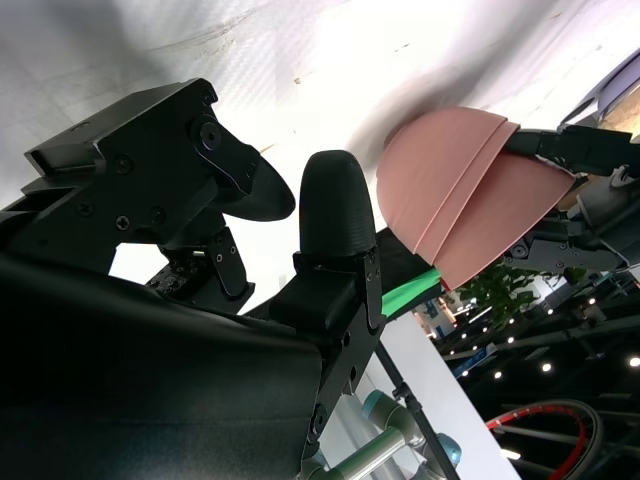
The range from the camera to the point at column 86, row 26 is 10.5cm.
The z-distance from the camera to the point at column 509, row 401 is 334.9cm.
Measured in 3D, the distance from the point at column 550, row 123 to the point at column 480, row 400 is 353.7cm.
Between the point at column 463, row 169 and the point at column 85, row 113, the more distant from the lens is the point at column 463, row 169.
